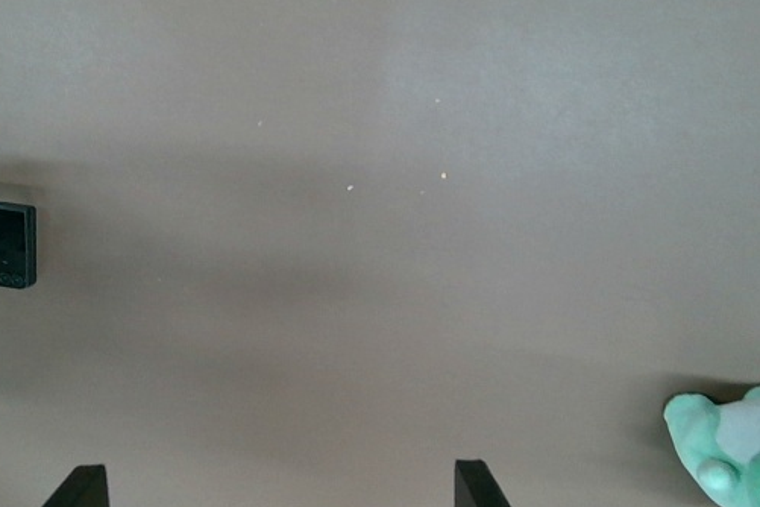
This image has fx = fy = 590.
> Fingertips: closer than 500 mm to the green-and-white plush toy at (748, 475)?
yes
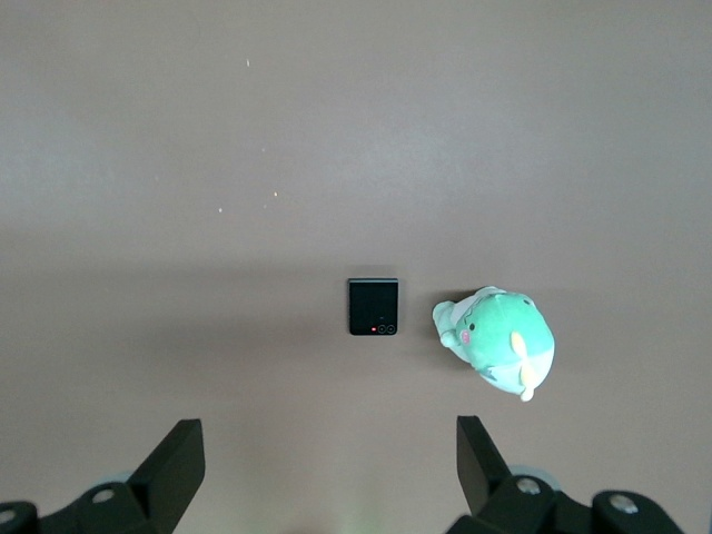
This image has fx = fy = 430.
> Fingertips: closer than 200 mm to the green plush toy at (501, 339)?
no
